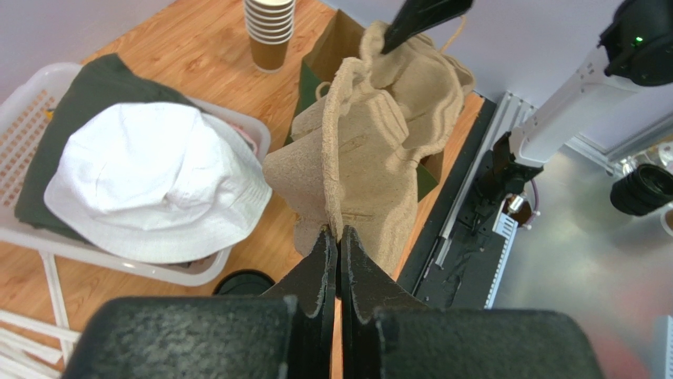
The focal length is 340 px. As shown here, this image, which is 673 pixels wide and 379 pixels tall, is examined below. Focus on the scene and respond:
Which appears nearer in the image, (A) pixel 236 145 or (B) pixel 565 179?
(A) pixel 236 145

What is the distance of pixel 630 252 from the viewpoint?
2.322ft

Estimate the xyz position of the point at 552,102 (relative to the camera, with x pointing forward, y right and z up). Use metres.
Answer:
(0.482, 0.301, 0.128)

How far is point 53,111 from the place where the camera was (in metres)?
0.470

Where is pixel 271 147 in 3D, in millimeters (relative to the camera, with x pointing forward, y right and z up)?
(640, -130, 84)

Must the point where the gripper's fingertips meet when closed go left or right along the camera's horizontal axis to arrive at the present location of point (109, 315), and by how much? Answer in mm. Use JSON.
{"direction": "left", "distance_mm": 22}

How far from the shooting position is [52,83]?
502 millimetres

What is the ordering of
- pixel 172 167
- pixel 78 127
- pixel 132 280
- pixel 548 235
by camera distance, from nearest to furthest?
pixel 172 167 < pixel 78 127 < pixel 132 280 < pixel 548 235

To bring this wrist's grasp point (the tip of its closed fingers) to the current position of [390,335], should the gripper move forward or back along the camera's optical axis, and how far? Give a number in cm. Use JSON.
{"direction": "back", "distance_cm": 11.7}

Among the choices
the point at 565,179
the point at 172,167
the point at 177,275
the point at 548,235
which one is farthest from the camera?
the point at 565,179

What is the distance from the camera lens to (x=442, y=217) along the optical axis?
0.662 meters

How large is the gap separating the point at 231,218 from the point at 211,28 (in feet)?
1.670

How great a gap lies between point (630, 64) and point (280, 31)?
517mm

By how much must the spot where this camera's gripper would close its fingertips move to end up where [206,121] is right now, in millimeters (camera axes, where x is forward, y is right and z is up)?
(247, -157, 102)

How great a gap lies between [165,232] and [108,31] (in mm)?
481

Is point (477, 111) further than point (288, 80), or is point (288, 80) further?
point (477, 111)

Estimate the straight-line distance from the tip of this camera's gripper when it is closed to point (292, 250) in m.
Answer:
0.430

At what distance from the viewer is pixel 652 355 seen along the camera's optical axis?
616 millimetres

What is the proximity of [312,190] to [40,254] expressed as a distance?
538 millimetres

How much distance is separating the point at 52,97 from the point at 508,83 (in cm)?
92.1

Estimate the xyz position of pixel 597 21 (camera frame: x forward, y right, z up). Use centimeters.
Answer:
(65.5, 49.7, 33.1)

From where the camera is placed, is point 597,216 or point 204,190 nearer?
point 204,190

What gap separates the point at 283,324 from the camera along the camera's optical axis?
0.032 metres

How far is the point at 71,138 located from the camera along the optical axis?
377mm

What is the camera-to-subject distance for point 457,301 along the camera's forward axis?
580 mm

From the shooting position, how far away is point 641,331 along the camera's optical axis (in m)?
0.631

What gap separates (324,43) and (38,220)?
1.390 feet
